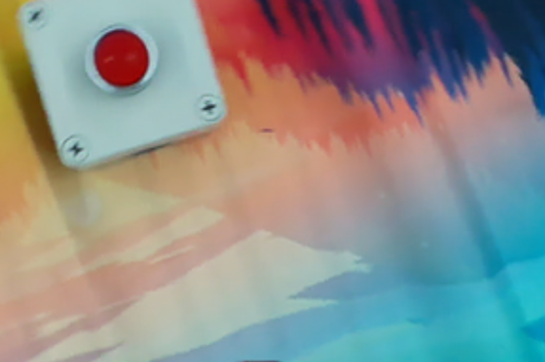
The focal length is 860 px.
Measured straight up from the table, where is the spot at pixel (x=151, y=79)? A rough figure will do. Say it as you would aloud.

Eight centimetres.

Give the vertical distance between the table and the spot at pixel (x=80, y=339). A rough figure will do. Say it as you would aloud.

Zero centimetres.

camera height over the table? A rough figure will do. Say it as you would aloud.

Forty-five centimetres.

